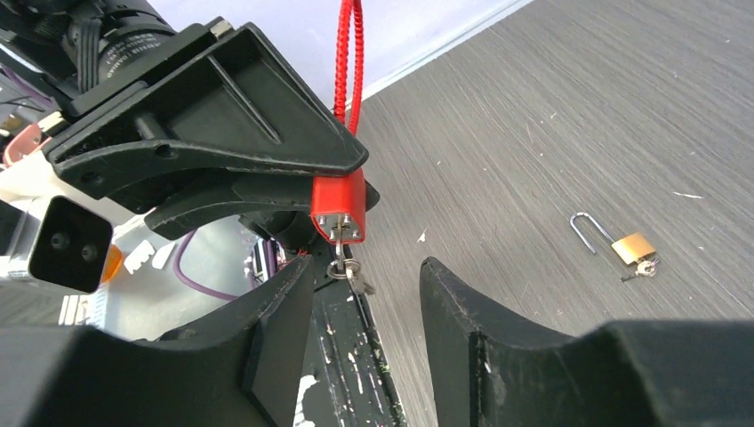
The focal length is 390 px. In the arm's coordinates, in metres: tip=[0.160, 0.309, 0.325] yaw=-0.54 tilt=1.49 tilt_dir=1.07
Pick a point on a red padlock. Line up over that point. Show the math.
Red padlock: at (338, 207)
Spot straight below the gripper: (487, 399)
Gap right in the picture ≈ -0.005 m
Gap up in the picture ≈ 0.019 m
Picture right, in the arm's axes = (cos(yaw), sin(yaw)) = (cos(-0.54), sin(-0.54)) = (0.858, -0.514)
Picture up, in the arm's axes = (-sin(yaw), cos(yaw)) = (0.514, 0.858)
Move = gap right × picture right + gap up × picture up = -0.005 × (0.858, -0.514) + 0.019 × (0.514, 0.858) = (0.005, 0.019) m
New position = tip + move = (0.160, 0.309) + (0.005, 0.019) = (0.165, 0.328) m
Length of the move = √(0.005² + 0.019²) = 0.01965 m
Lined up to begin with (within 0.02 m)? 0.01965 < 0.02, so yes
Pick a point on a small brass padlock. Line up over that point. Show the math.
Small brass padlock: at (634, 248)
Spot straight below the gripper: (487, 399)
Gap right in the picture ≈ 0.171 m
Gap up in the picture ≈ 0.126 m
Picture right, in the arm's axes = (cos(yaw), sin(yaw)) = (cos(-0.54), sin(-0.54)) = (0.858, -0.514)
Picture up, in the arm's axes = (-sin(yaw), cos(yaw)) = (0.514, 0.858)
Move = gap right × picture right + gap up × picture up = 0.171 × (0.858, -0.514) + 0.126 × (0.514, 0.858) = (0.211, 0.020) m
New position = tip + move = (0.160, 0.309) + (0.211, 0.020) = (0.371, 0.329) m
Length of the move = √(0.211² + 0.020²) = 0.212 m
Lined up to begin with (within 0.02 m)? 0.212 ≥ 0.02, so no
